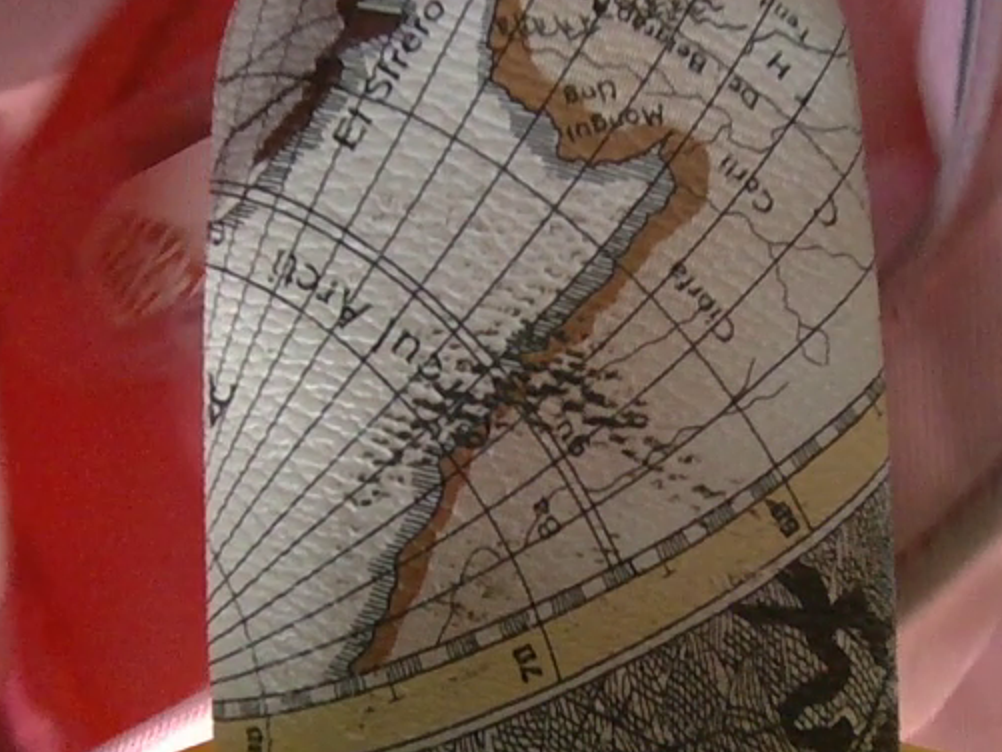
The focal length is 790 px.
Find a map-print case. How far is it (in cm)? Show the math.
Position in the image: (543, 393)
Endpoints: (207, 473), (887, 473)
Span in the image = 887 − 207 = 680 px
Actual span ≈ 5.7 cm
Distance = focal length × actual span ÷ span in the image = 790 × 5.7 ÷ 680 = 6.6 cm
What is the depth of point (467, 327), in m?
0.063
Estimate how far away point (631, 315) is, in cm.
6.4
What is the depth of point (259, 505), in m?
0.064
